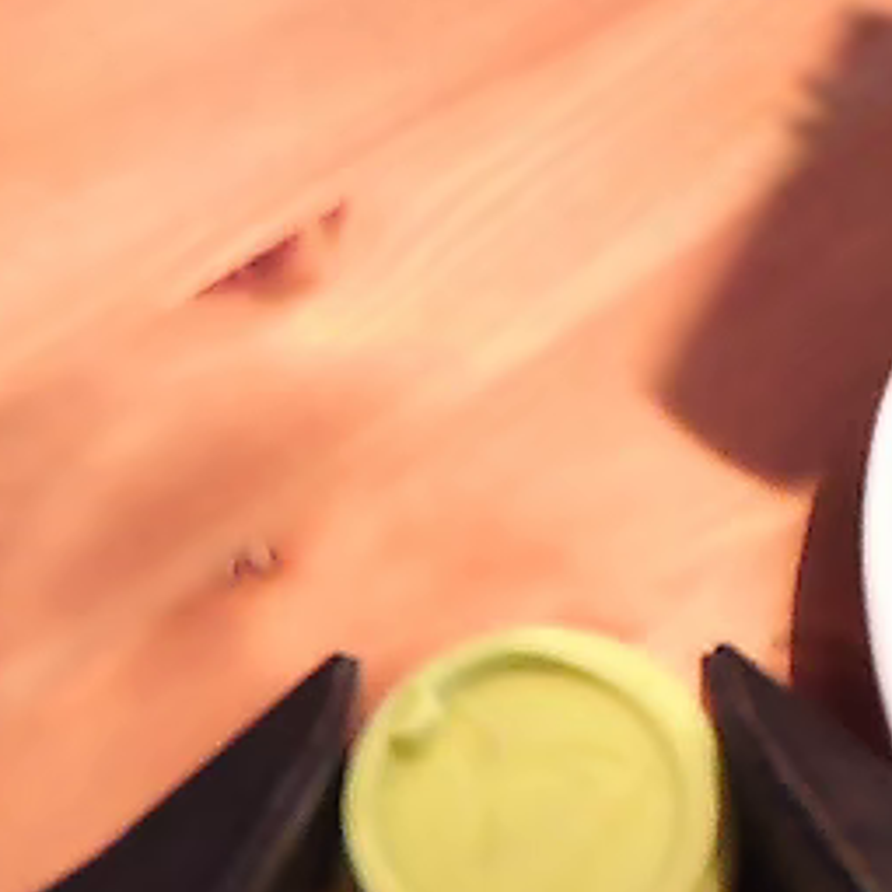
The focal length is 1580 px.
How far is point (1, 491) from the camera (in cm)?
23.0
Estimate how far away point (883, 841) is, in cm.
9.6
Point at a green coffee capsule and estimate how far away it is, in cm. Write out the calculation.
Pixel: (540, 834)
Edge pixels: (344, 860), (725, 860)
Size in pixels = 725 - 344 = 381 px
Physical size: about 2.6 cm
Distance = focal length * physical size / size in pixels = 1580 * 2.6 / 381 = 10.8 cm
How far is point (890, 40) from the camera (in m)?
0.29
